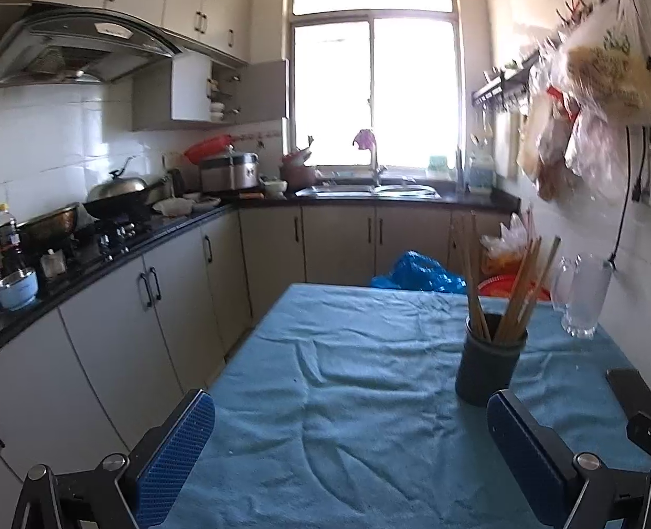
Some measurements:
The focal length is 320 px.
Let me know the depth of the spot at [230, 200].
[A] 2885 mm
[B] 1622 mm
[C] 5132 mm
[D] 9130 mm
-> [B] 1622 mm
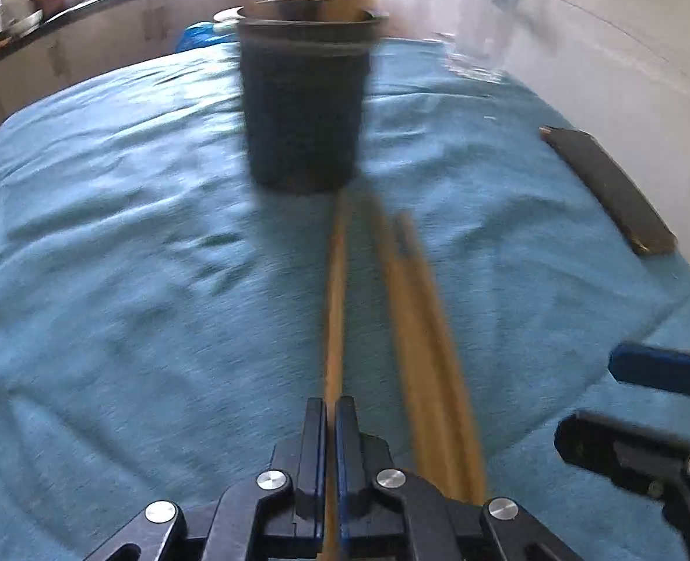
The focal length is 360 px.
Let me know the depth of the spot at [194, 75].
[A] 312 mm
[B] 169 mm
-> [A] 312 mm
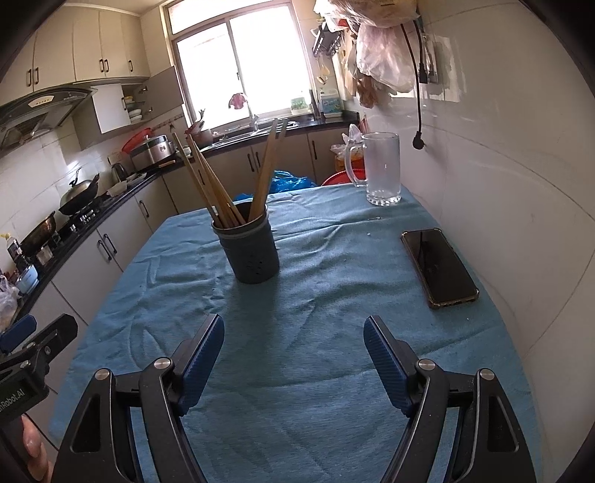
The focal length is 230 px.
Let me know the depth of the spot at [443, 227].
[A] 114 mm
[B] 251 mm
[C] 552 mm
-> [C] 552 mm
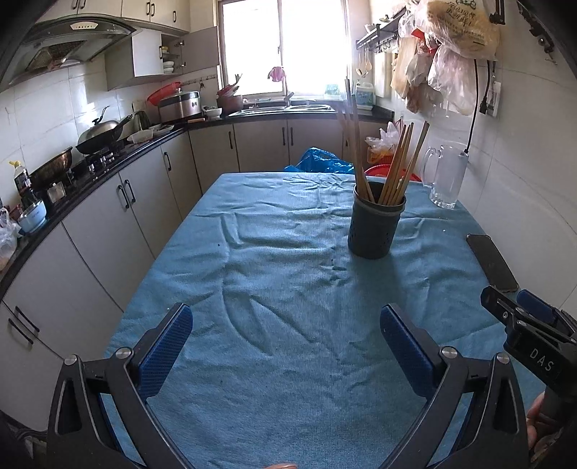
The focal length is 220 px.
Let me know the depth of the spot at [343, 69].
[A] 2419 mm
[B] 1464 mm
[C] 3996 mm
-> [B] 1464 mm
